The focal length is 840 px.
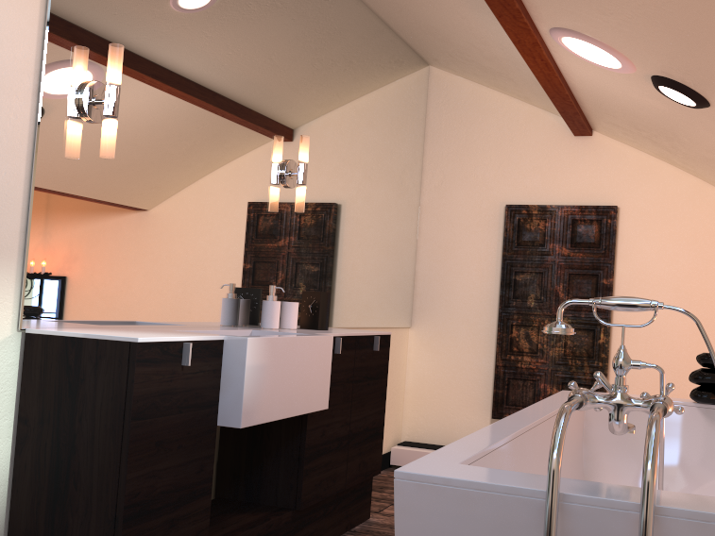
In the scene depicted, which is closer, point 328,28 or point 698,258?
point 328,28

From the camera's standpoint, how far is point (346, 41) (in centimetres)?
413

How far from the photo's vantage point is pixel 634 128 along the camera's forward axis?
4.25m

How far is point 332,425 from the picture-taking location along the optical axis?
3.28m

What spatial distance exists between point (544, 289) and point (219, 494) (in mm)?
2450

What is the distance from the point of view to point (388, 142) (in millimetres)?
4710

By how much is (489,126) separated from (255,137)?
2207 mm

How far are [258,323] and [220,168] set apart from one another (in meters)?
0.68

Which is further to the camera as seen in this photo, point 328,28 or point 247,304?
point 328,28

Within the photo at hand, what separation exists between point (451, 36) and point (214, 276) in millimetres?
1891

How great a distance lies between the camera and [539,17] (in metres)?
3.08

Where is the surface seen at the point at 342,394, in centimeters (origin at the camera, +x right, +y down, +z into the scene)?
(-6, 51, 334)

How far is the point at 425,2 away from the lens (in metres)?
3.73

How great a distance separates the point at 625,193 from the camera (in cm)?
479

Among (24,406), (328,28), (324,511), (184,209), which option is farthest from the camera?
(328,28)

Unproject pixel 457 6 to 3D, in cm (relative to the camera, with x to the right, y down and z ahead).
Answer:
(42, -110, 352)

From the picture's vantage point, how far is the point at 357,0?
4244 millimetres

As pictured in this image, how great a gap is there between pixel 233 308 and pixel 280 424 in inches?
19.1

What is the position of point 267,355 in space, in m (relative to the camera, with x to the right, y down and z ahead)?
(-0.28, 0.27, 2.58)

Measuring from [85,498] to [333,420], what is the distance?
1281 millimetres

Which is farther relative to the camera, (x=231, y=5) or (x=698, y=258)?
(x=698, y=258)

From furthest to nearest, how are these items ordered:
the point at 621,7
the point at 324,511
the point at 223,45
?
the point at 324,511, the point at 223,45, the point at 621,7

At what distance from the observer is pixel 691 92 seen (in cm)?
297
